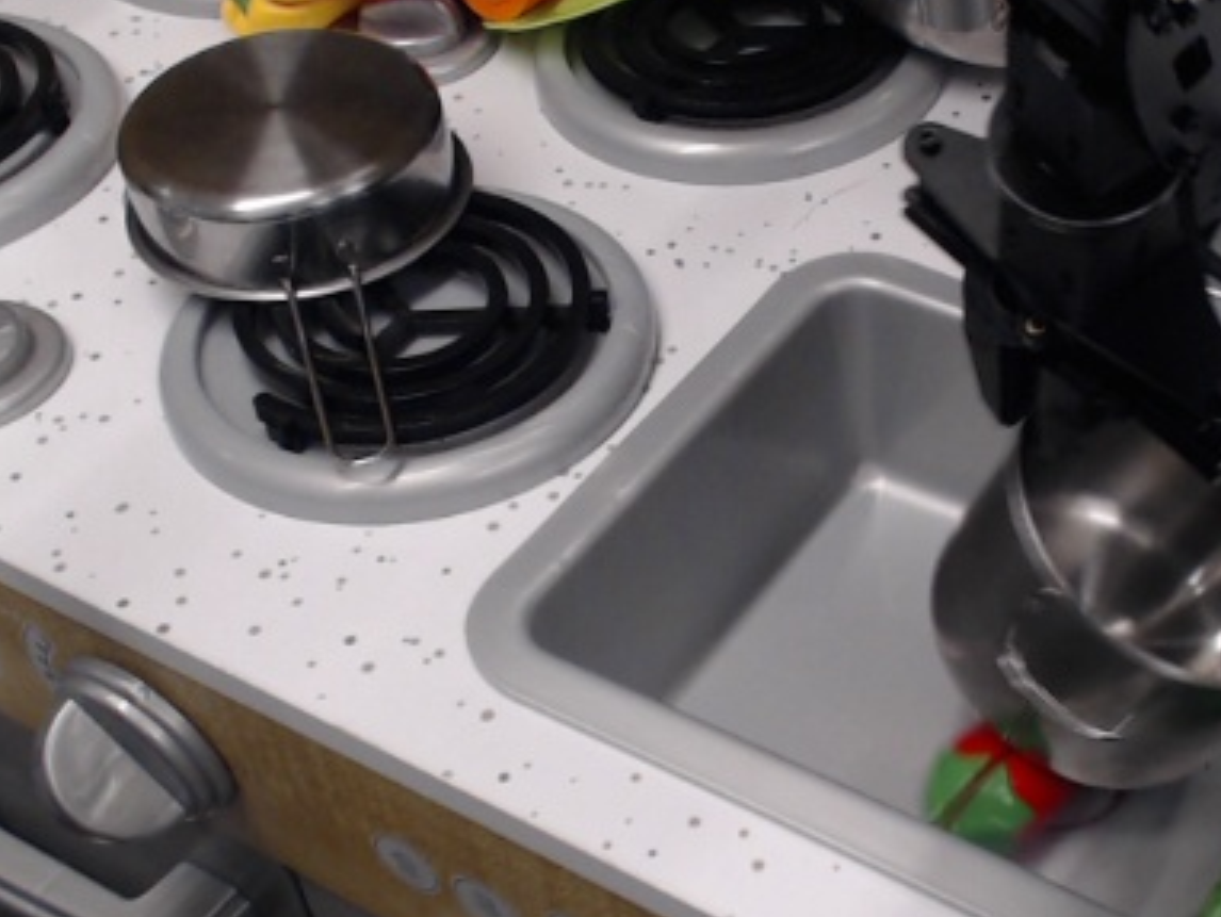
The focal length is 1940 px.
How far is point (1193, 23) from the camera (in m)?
0.326
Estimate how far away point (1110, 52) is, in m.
0.347
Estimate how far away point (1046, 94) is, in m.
0.360
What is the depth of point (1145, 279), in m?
0.415
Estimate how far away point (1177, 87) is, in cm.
34.0
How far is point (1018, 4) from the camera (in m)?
0.353
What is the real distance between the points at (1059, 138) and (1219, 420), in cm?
7.3
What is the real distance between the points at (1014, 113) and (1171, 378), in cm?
6.8
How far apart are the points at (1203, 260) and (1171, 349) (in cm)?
2.4
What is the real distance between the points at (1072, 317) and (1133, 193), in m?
0.044
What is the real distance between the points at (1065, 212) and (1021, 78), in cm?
2.7
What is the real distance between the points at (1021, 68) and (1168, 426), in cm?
9.8
